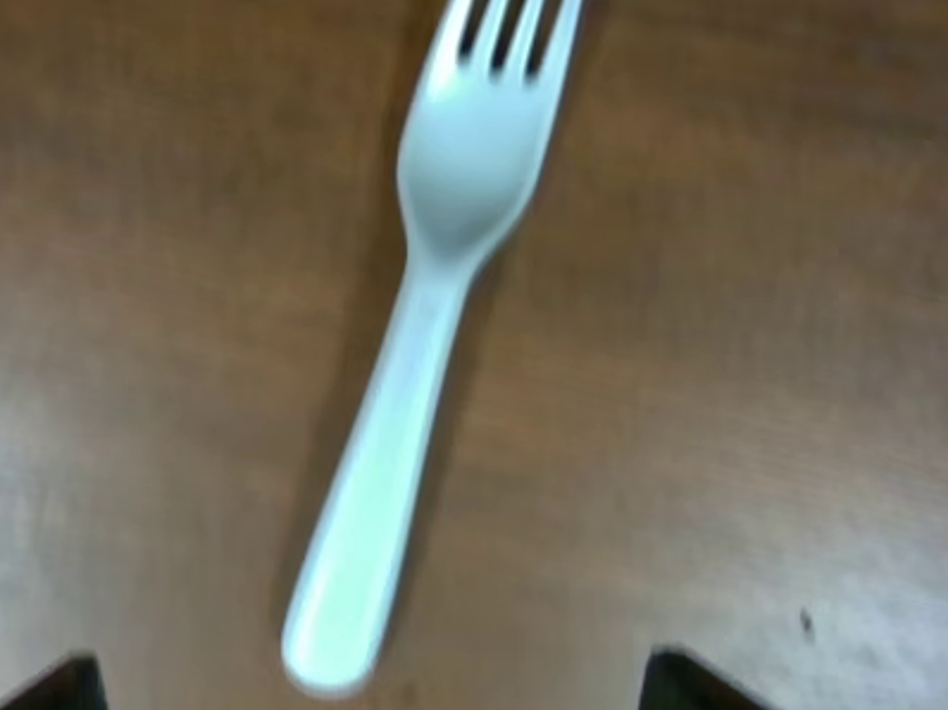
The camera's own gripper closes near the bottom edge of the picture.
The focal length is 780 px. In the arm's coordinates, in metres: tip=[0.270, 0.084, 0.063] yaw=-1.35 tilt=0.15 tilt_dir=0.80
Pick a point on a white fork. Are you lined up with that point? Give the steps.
White fork: pixel (484, 106)
Where the gripper would land: (406, 474)
Gap right in the picture ≈ 0.013 m
Gap up in the picture ≈ 0.071 m
Picture right, in the arm's axes = (cos(yaw), sin(yaw)) = (cos(-1.35), sin(-1.35)) = (0.219, -0.976)
Picture up, in the arm's axes = (-sin(yaw), cos(yaw)) = (0.976, 0.219)
Move = gap right × picture right + gap up × picture up = 0.013 × (0.219, -0.976) + 0.071 × (0.976, 0.219) = (0.072, 0.003) m
Goal = tip + move = (0.270, 0.084) + (0.072, 0.003) = (0.342, 0.087) m
Distance to move = √(0.072² + 0.003²) = 0.072 m
Lined up (within 0.02 m)? 0.072 ≥ 0.02, so no
